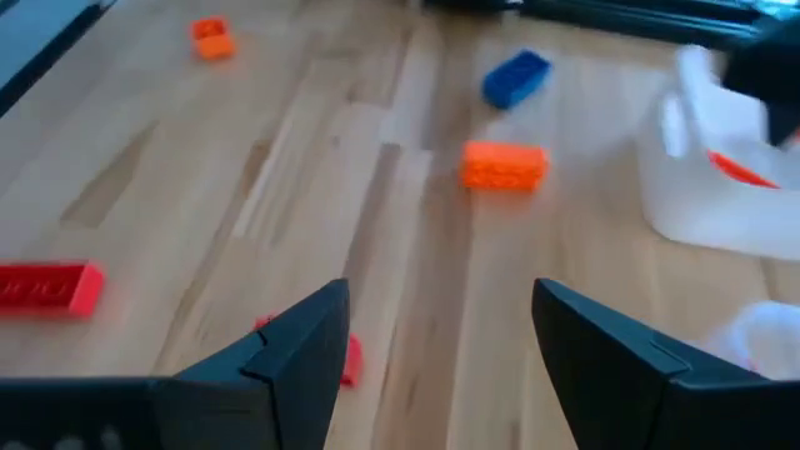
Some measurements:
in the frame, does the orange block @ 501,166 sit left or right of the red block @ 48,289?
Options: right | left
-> right
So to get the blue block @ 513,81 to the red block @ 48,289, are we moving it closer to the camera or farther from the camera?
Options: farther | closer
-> closer
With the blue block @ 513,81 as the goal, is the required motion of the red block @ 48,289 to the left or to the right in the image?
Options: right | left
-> right
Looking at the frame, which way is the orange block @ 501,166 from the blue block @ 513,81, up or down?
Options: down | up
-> down
